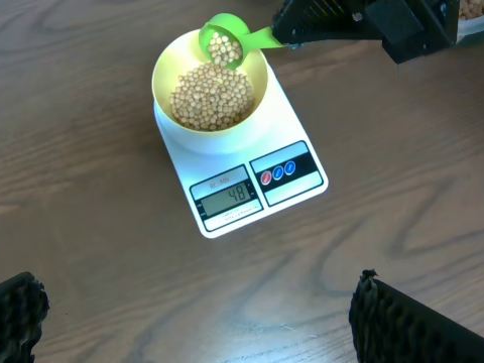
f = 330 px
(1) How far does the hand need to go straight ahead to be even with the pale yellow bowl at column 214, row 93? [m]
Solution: 0.299 m forward.
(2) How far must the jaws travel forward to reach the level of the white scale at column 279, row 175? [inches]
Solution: The white scale at column 279, row 175 is 10.1 in ahead.
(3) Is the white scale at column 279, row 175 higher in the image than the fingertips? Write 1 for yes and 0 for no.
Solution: 1.
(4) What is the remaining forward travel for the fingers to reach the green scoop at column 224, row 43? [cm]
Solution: Approximately 22.1 cm.
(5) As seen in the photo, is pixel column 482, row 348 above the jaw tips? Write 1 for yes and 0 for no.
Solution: 0.
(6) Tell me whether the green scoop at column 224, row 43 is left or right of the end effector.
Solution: Looks like right.
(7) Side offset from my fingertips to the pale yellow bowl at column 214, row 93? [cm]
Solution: Close to 1.5 cm to the right.
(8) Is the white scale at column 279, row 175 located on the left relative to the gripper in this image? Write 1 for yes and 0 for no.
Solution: 0
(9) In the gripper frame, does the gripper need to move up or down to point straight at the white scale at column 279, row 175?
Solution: In the gripper's own frame, pointing straight at the white scale at column 279, row 175 requires the gripper to move down.
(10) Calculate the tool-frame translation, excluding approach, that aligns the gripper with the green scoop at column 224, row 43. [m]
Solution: Move the gripper 0.019 m to the right and 0.056 m up.
